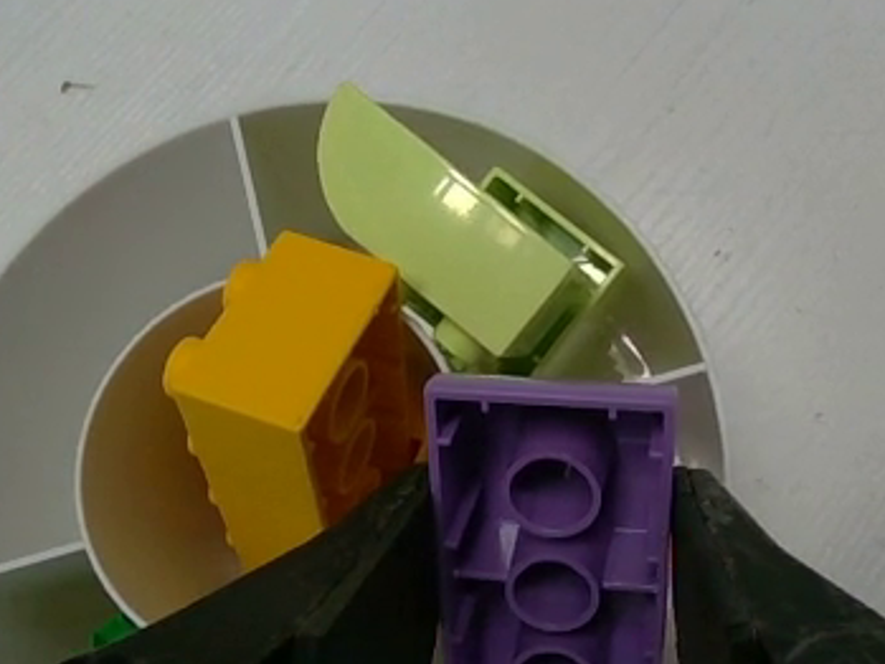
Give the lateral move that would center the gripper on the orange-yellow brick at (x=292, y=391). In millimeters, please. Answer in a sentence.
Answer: Measured sideways from the fingers, the position of the orange-yellow brick at (x=292, y=391) is 35 mm left.
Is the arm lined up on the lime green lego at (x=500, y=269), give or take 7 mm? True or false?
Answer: false
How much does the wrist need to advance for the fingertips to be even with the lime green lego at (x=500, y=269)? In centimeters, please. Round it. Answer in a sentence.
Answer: Looking down the gripper's axis, the fingertips are behind the lime green lego at (x=500, y=269) by 3 cm.
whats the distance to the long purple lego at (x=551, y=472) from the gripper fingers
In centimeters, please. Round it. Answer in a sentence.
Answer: The long purple lego at (x=551, y=472) is located 1 cm from the end effector's fingertips.
